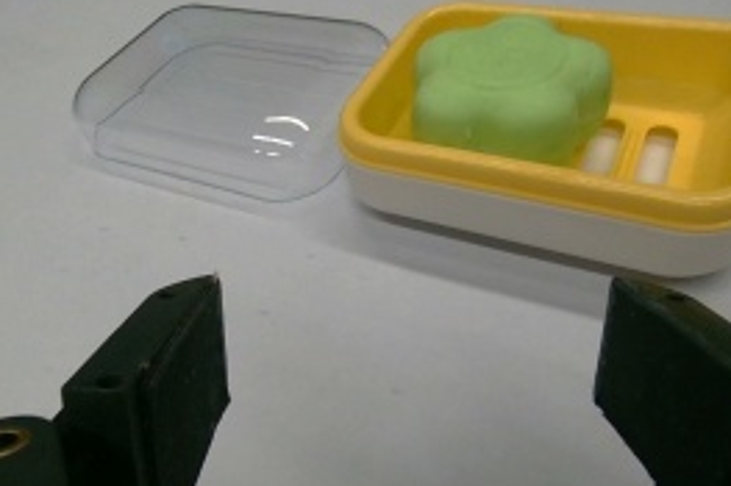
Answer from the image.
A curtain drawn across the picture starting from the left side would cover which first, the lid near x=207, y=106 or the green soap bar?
the lid
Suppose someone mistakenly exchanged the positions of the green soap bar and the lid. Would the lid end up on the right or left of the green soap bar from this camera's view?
right
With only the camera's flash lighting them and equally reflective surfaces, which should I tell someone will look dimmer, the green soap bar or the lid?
the lid
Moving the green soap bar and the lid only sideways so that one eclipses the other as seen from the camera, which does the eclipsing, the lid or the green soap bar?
the green soap bar
